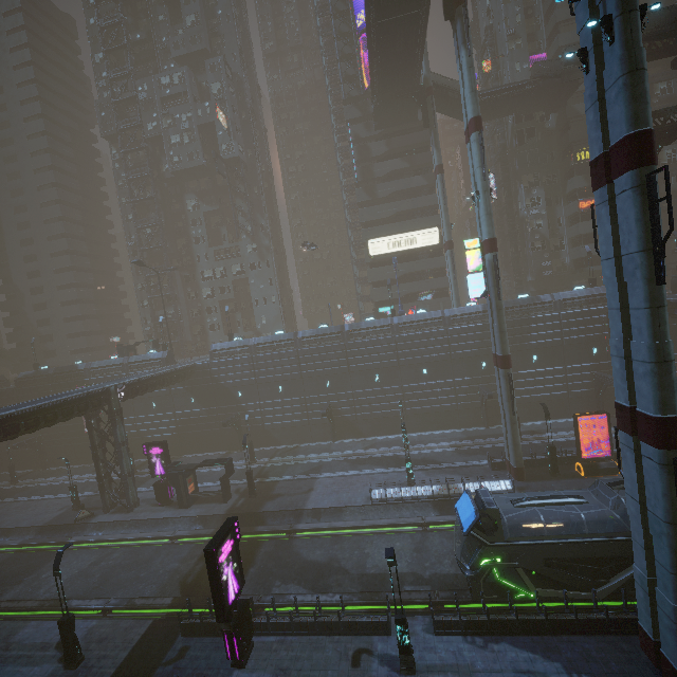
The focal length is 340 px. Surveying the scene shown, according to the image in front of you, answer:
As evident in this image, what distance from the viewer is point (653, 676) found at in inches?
497

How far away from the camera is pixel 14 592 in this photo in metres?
24.4

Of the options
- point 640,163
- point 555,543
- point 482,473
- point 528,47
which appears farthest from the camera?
point 528,47

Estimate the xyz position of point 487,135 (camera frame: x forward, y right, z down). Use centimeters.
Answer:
(5284, 2320, -3162)

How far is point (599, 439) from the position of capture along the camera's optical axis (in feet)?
105

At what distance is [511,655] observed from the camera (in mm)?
14109

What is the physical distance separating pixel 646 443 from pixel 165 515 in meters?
34.0

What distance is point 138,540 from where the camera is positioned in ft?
92.3

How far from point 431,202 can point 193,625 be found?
51333 millimetres

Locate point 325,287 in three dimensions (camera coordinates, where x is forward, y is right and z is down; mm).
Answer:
(78188, -3054, -11850)

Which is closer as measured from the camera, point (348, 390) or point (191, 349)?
point (348, 390)

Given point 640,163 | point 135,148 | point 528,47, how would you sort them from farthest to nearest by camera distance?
1. point 135,148
2. point 528,47
3. point 640,163

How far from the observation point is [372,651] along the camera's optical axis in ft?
49.8

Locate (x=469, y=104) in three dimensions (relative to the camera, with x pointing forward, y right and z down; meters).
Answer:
(25.28, 9.76, -17.50)

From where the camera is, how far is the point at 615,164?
440 inches

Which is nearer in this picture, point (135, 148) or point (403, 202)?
point (403, 202)

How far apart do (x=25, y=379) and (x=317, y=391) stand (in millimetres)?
42553

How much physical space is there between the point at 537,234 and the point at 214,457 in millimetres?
52547

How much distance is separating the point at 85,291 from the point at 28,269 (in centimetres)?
1099

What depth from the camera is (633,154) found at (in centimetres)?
1052

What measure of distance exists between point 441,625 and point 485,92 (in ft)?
168

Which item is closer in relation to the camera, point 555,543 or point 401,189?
point 555,543

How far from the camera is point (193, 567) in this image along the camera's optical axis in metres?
24.2
